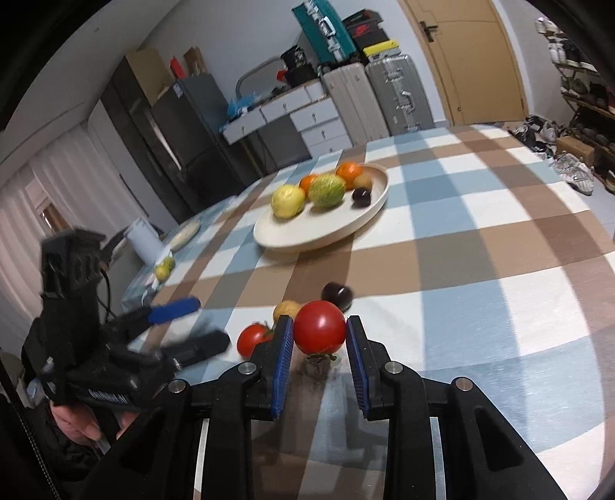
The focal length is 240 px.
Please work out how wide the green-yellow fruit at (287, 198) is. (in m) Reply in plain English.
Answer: The span of the green-yellow fruit at (287, 198) from edge to edge is 0.049 m.
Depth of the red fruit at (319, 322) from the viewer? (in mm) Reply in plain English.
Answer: The depth of the red fruit at (319, 322) is 118 mm.
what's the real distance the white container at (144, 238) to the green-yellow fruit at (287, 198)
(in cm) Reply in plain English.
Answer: From the white container at (144, 238) to the green-yellow fruit at (287, 198) it is 100.8 cm.
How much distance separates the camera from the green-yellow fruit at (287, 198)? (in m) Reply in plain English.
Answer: The camera sees the green-yellow fruit at (287, 198) at a depth of 0.323 m.
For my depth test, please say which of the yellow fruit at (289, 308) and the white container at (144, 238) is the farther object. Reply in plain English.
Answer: Between the white container at (144, 238) and the yellow fruit at (289, 308), the one that lies farther from the camera is the white container.
